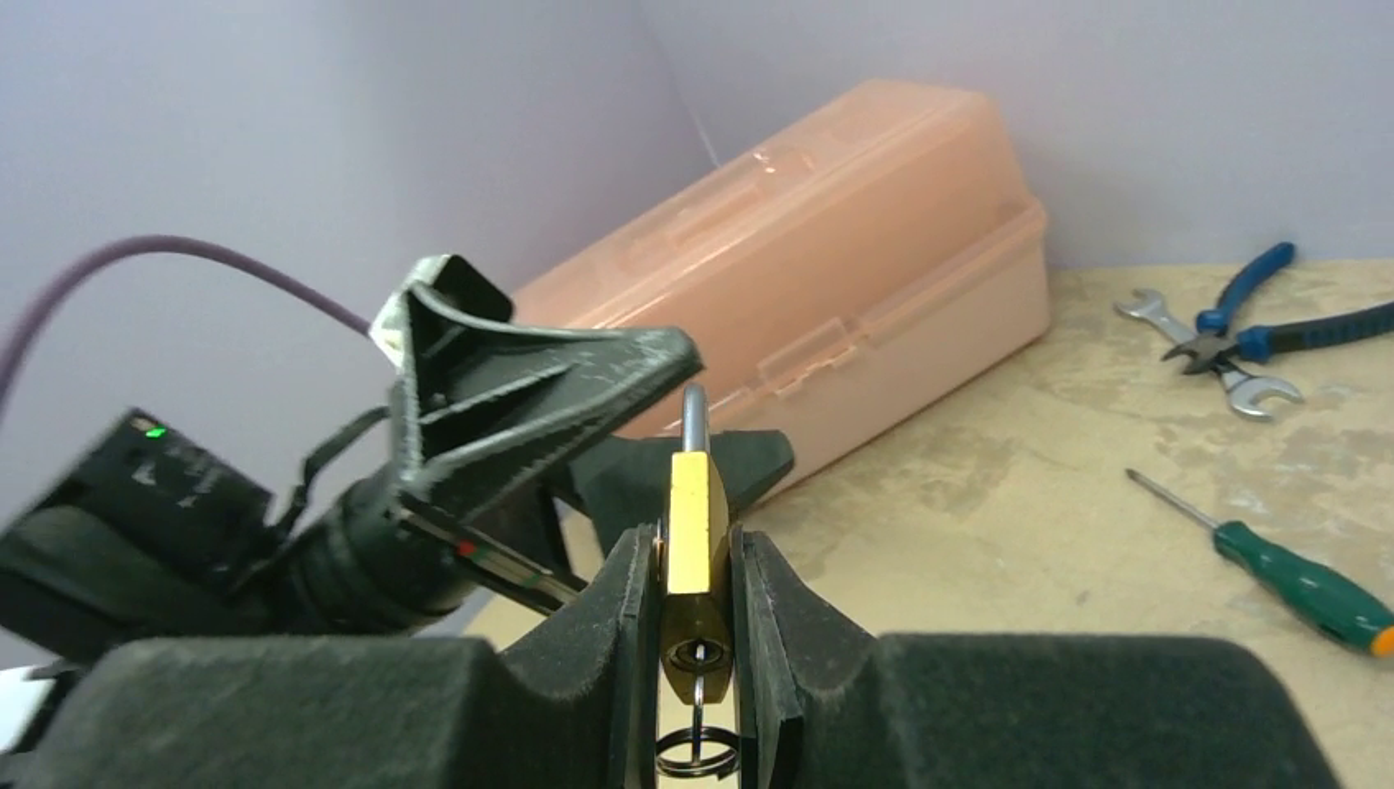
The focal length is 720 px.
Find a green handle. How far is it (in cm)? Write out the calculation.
Location: (1319, 592)
Edge pixels: (1292, 609), (1320, 565)
Apparent size = sqrt((1320 - 1292)^2 + (609 - 565)^2) = 52 px
True size ≈ 2.5 cm
Depth = focal length * true size / apparent size = 720 * 2.5 / 52 = 34.6 cm
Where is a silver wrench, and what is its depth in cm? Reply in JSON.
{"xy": [1246, 387], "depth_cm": 45.5}
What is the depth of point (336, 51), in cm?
57.3
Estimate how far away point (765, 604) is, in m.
0.096
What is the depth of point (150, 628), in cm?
22.3
